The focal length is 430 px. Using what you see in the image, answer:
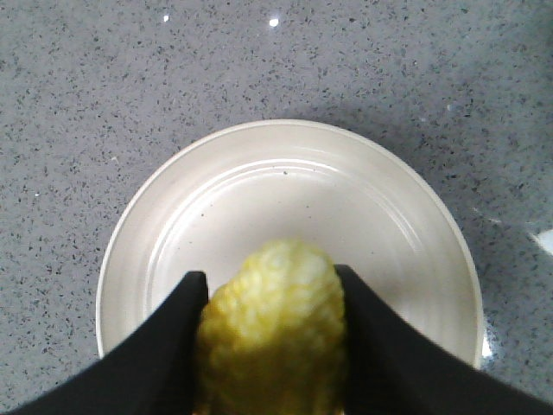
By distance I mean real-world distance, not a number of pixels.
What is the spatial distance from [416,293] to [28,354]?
231mm

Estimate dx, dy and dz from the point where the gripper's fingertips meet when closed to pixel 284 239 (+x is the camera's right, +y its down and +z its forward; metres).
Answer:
(0.009, -0.003, 0.111)

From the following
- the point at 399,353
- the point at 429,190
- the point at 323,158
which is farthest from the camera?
the point at 323,158

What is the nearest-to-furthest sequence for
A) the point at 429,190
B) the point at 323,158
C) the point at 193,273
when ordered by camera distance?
1. the point at 193,273
2. the point at 429,190
3. the point at 323,158

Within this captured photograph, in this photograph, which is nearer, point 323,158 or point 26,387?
point 323,158

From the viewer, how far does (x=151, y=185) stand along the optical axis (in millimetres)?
234

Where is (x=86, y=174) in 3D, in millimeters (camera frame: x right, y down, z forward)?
(-115, -9, 272)

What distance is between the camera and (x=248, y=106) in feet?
0.843

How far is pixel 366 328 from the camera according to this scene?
0.084m

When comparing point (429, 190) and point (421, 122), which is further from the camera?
point (421, 122)

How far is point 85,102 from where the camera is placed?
0.281m

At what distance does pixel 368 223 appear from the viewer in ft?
0.730

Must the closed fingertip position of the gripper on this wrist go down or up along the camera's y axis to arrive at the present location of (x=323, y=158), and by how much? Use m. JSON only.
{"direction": "up", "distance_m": 0.046}

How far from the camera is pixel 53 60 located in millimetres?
292

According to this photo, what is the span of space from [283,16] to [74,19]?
0.146 metres

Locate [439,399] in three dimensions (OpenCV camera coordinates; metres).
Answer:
(0.024, 0.030, 0.060)

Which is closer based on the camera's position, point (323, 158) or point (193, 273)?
point (193, 273)

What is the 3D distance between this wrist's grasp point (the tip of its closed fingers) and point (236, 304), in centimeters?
2.4

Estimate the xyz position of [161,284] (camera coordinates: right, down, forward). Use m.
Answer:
(-0.059, 0.053, 0.238)

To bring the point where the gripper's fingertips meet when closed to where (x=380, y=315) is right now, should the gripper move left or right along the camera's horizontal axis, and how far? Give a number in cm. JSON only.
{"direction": "right", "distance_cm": 2.3}

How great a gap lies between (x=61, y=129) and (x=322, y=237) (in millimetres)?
185

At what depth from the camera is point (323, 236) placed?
228 millimetres

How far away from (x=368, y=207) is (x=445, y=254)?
0.140 feet

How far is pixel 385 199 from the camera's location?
0.217 m

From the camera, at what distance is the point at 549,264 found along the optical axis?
8.31 inches

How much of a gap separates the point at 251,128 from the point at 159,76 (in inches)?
3.34
